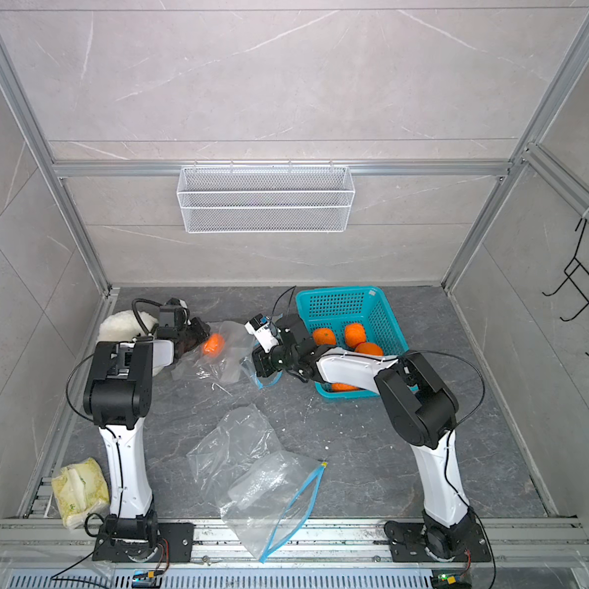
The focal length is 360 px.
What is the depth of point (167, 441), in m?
0.894
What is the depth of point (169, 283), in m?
1.272
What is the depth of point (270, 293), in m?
1.212
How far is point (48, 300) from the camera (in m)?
0.960
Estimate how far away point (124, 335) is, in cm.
85.7
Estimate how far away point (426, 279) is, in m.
1.265
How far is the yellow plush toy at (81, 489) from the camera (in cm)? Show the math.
Edges: (73, 463), (89, 515)
Actual size ≈ 11.8 cm
Size in the image = √((89 - 73)² + (515 - 463)²) = 54 px
Distance from the camera = focal length · actual size / size in the image = 360 · 11.8 / 54 = 78.7 cm
